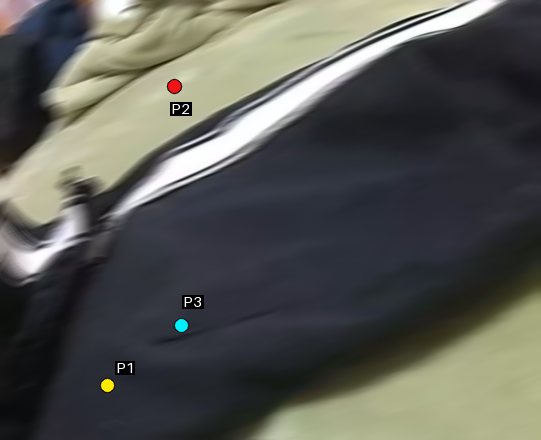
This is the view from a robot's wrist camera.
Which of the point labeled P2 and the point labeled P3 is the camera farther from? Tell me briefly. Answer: The point labeled P2 is the more distant one.
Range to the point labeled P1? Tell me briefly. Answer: 20.1 cm, roughly.
